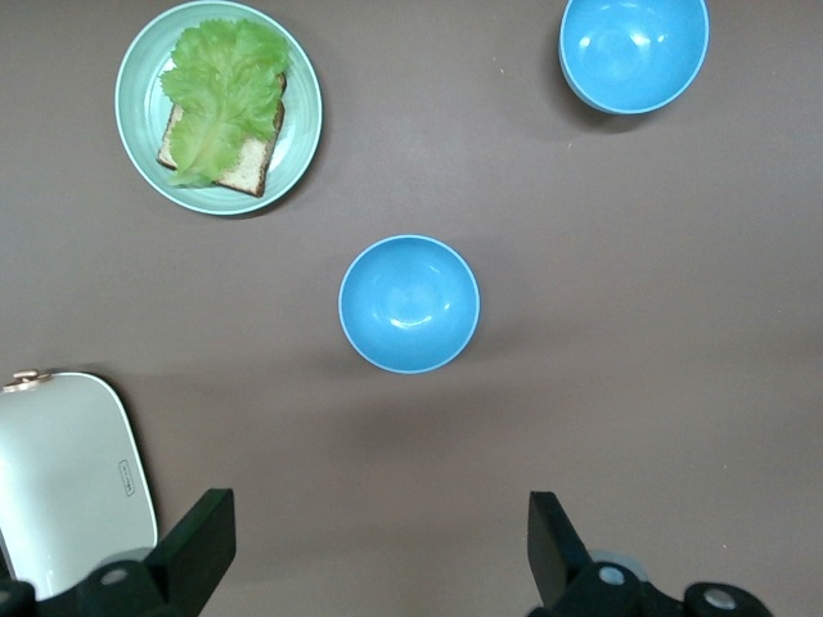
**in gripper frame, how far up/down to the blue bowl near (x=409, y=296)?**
Up: 50 millimetres

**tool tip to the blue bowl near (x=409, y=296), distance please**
Roughly 356 millimetres

